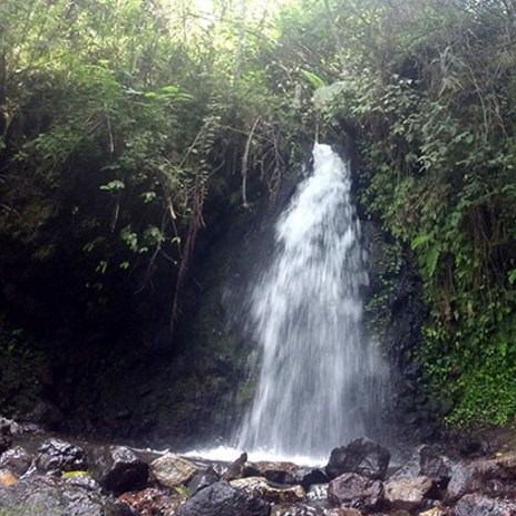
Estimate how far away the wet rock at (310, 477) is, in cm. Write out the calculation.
Endpoints: (295, 478), (329, 478)
Real size ≈ 32.1 cm
Size in the image = 329 - 295 = 34 px
Focal length ≈ 610 px
Depth = focal length × real size / size in the image = 610 × 32.1 / 34 = 575.9 cm
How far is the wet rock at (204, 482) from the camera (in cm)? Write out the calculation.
Endpoints: (188, 493), (220, 474)
Real size ≈ 33.4 cm
Size in the image = √((220 - 188)² + (493 - 474)²) = 37 px
Depth = focal length × real size / size in the image = 610 × 33.4 / 37 = 550.6 cm
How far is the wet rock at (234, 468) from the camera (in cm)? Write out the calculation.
Endpoints: (247, 453), (222, 479)
Real size ≈ 33.7 cm
Size in the image = √((247 - 222)² + (479 - 453)²) = 36 px
Depth = focal length × real size / size in the image = 610 × 33.7 / 36 = 571.0 cm
